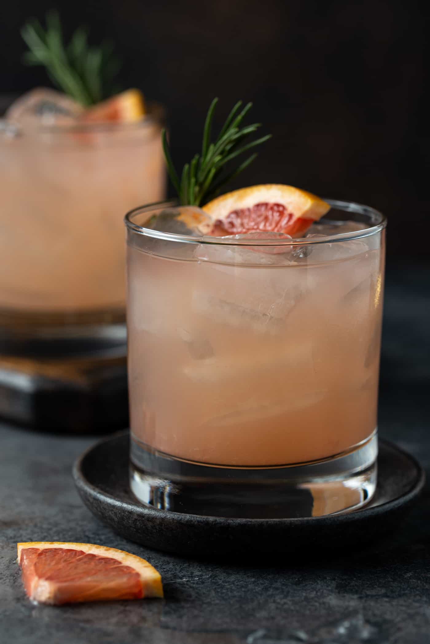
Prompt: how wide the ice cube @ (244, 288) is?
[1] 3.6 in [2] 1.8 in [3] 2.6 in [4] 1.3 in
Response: 4

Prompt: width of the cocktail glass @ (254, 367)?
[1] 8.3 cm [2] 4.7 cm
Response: 1

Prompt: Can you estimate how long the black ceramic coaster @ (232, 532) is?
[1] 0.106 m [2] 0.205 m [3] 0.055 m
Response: 1

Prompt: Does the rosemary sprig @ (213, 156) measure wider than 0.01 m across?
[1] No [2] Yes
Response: 2

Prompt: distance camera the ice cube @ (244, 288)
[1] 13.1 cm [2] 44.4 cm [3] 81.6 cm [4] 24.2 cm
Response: 2

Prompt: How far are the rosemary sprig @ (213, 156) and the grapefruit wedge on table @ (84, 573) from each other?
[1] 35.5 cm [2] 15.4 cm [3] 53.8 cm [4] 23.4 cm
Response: 2

